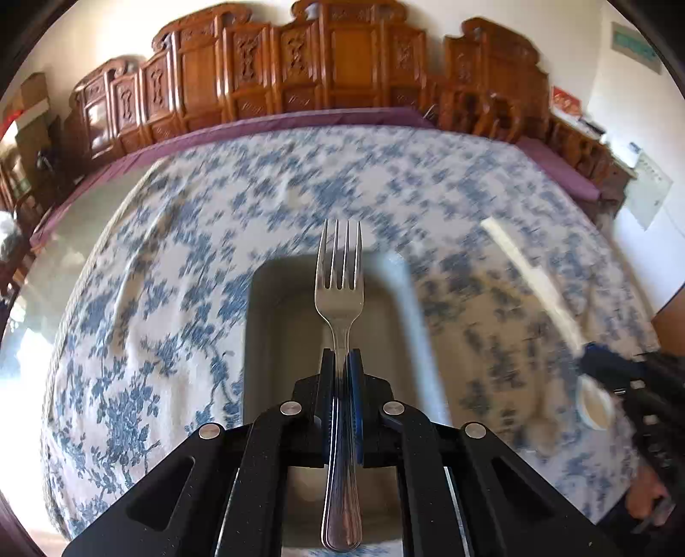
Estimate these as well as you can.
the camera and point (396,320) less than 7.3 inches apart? no
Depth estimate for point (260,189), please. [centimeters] 36.4 centimeters
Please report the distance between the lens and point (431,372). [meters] 0.155 meters
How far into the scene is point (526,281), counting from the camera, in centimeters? 26.4 centimeters
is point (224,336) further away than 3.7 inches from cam yes
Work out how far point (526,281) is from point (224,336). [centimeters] 33.9 centimeters
